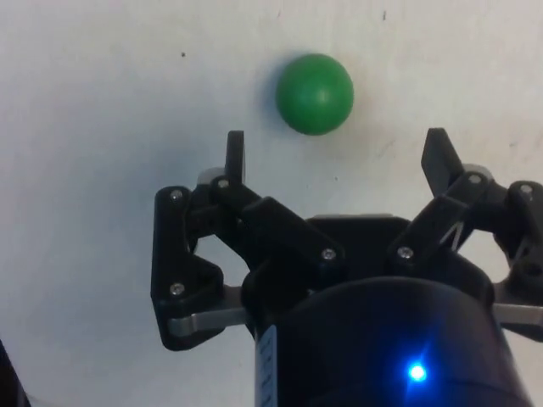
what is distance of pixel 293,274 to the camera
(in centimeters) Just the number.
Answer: 14.2
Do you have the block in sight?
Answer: no
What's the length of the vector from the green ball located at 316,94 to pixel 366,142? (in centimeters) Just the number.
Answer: 7.4
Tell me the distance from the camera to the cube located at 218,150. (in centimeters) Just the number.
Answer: not found
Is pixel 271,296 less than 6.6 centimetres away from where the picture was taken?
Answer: no
